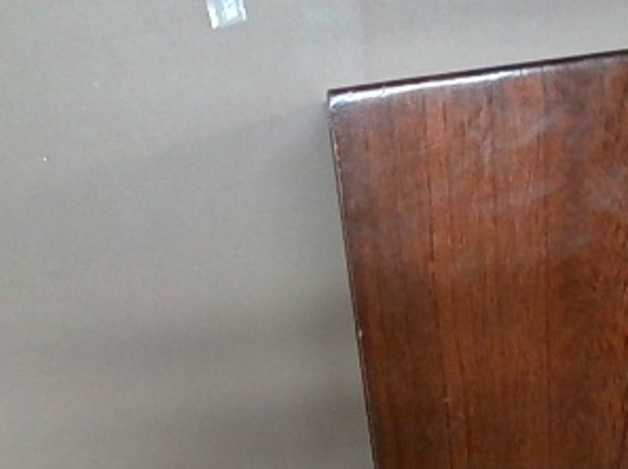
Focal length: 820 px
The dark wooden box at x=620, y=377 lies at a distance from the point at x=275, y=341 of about 27.4 cm.
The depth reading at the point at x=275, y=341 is 59.9 cm.
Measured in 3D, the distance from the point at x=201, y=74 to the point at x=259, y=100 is 4.3 cm.
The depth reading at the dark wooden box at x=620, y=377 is 38.7 cm.
